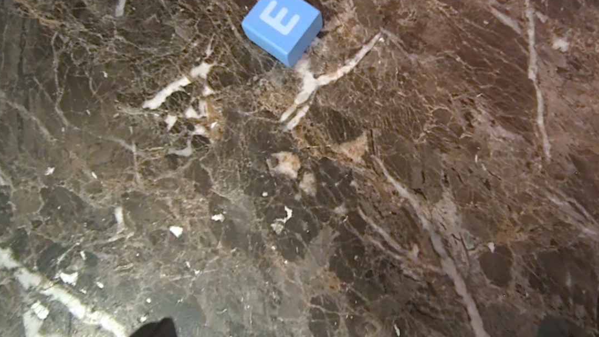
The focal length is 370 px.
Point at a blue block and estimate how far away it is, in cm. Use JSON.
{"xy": [283, 20], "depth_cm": 19.1}
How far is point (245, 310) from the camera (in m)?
0.17
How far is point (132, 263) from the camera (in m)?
0.17
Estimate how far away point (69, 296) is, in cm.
17.1
